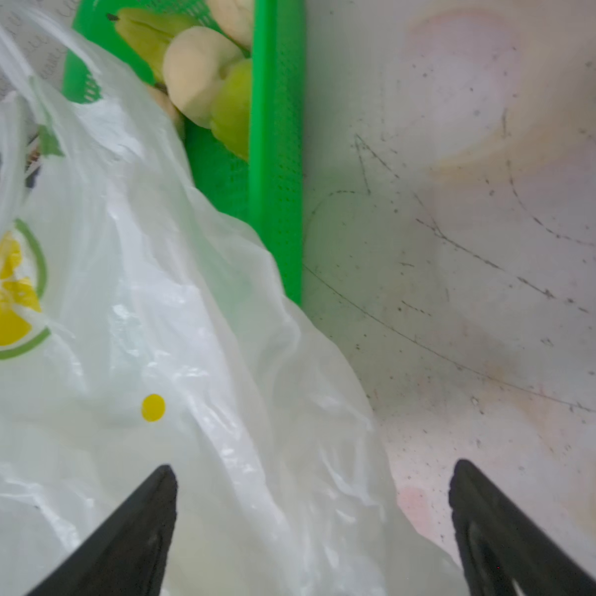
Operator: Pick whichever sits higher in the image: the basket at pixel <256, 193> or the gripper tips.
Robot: the basket at pixel <256, 193>
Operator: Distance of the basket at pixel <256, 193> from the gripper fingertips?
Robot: approximately 13.3 cm
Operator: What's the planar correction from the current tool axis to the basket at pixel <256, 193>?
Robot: left: 3.0 cm, up: 5.2 cm
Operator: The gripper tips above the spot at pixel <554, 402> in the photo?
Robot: no
